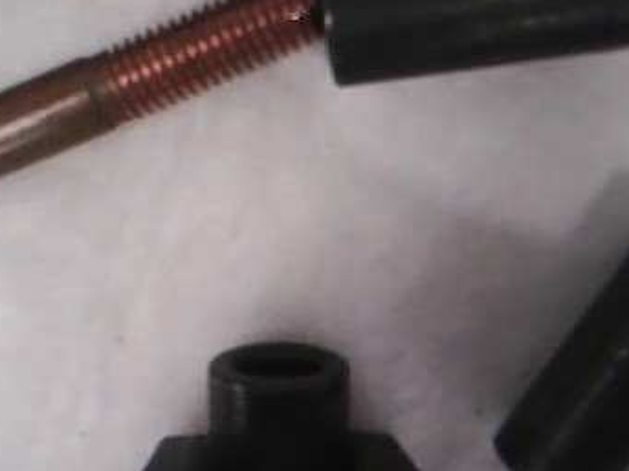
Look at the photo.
Q: Can you tell how far the spot at pixel column 609, row 81 is from the camera?
A: 0.110 metres
Q: Let me know the depth of the spot at pixel column 507, row 312.
A: 0.116 metres
Q: How far does the camera sit from the spot at pixel column 138, row 32?
A: 0.114 metres
Q: Work out how far the spot at pixel column 540, row 361 is from the camera's viewpoint.
A: 0.116 metres
Q: In the actual world, the spot at pixel column 138, row 32 is how far from the spot at pixel column 483, row 268?
A: 0.053 metres
Q: Tell me how far it is between the spot at pixel column 547, row 341 and the spot at pixel column 507, row 312.
A: 0.006 metres
Q: How far from the camera would you say the spot at pixel column 257, row 420 is?
A: 0.103 metres
